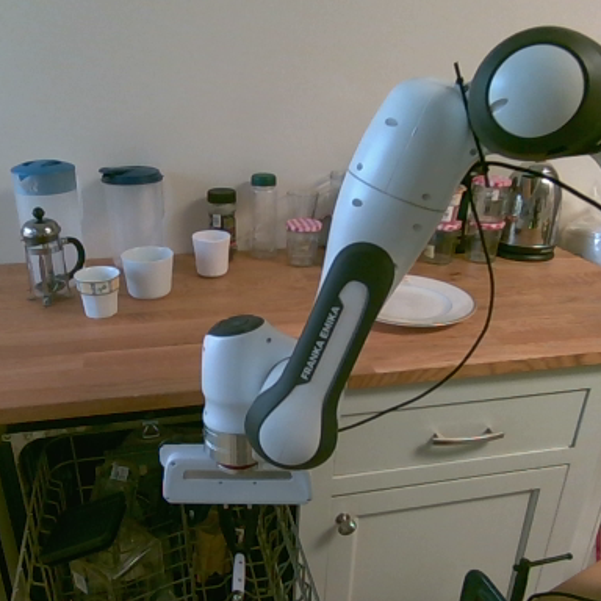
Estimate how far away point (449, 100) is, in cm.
58.7
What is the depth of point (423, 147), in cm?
59.1
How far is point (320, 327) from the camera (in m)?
0.627
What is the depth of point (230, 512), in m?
0.847
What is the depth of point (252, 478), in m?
0.821
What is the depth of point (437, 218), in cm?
63.5
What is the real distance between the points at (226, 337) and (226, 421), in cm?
10.8
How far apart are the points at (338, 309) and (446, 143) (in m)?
0.185
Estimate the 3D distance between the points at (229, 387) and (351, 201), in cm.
25.9
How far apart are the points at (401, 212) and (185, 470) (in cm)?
43.1
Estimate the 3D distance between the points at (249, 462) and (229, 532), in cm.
13.8
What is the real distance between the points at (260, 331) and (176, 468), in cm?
22.3
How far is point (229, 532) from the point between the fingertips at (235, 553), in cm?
4.5
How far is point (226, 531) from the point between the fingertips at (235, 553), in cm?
4.9
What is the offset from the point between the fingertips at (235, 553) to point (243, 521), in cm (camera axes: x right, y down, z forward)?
1.1, -5.4, -3.3
